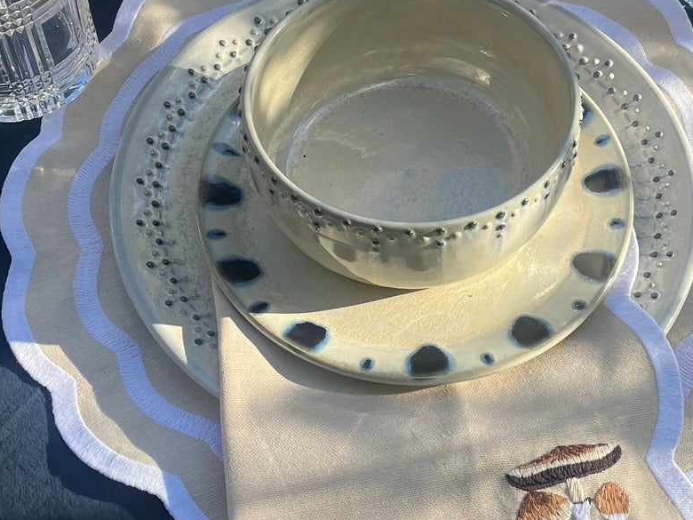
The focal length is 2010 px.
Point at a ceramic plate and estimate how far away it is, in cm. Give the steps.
Pixel: (209, 97)
Edges: (111, 184), (687, 148)
Apparent span = √((687 − 111)² + (184 − 148)²) = 577 px
True span ≈ 25.6 cm
Distance = focal length × true span ÷ apparent span = 2010 × 25.6 ÷ 577 = 89.2 cm
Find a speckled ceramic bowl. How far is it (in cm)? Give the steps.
Pixel: (409, 130)
Edges: (245, 132), (577, 123)
Apparent span = √((577 − 245)² + (132 − 123)²) = 332 px
True span ≈ 14.5 cm
Distance = focal length × true span ÷ apparent span = 2010 × 14.5 ÷ 332 = 87.8 cm
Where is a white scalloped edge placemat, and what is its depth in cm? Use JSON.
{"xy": [178, 412], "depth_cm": 83.1}
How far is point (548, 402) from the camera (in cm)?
82.0
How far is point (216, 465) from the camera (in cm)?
81.8
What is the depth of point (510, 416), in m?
0.82
